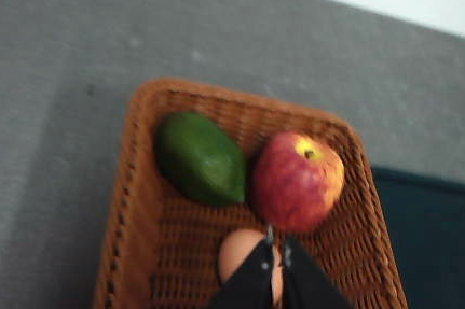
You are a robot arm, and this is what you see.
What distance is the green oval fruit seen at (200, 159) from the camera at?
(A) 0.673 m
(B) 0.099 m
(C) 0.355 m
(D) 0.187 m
(C)

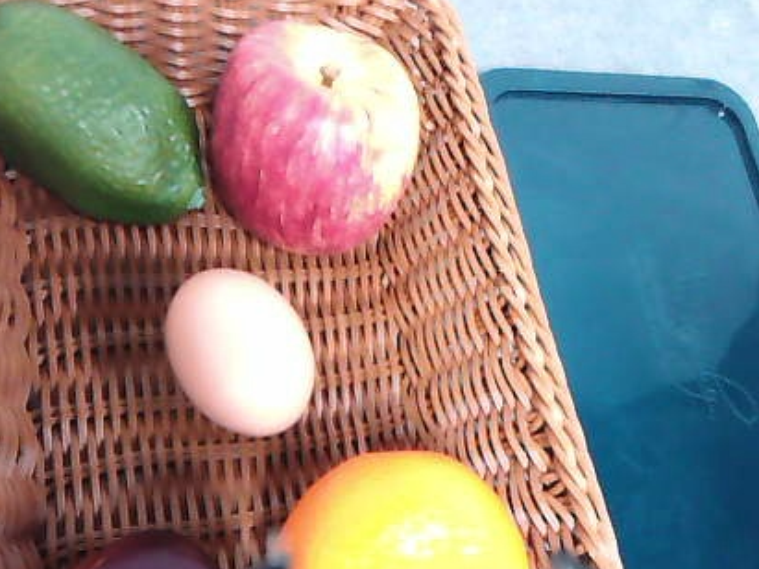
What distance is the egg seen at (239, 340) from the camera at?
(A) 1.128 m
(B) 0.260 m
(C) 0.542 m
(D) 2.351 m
(B)

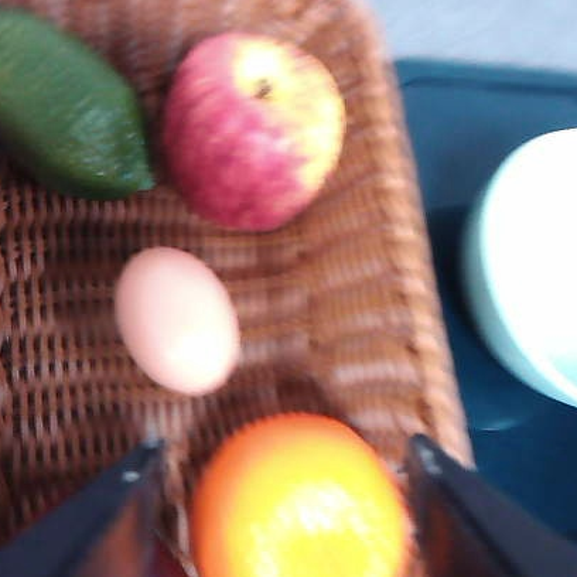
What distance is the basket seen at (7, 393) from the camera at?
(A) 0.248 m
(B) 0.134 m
(A)

